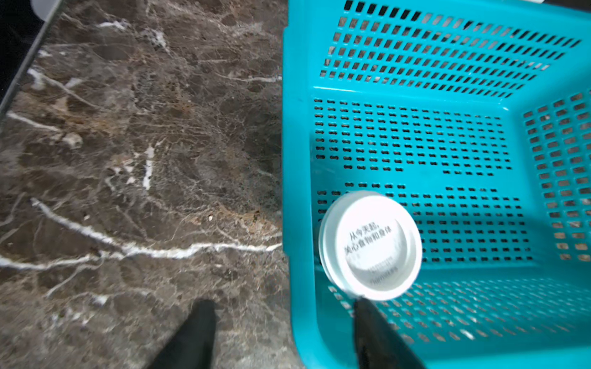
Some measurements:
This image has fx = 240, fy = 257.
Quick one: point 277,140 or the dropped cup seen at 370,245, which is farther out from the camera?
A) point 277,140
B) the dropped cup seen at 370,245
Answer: A) point 277,140
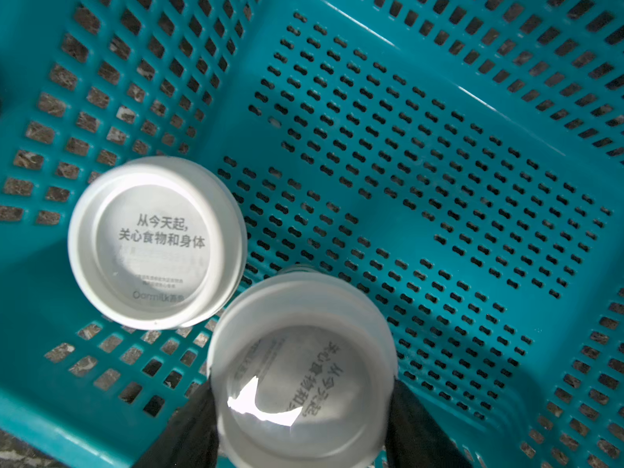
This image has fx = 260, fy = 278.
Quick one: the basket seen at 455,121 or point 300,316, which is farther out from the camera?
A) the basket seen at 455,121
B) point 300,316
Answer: A) the basket seen at 455,121
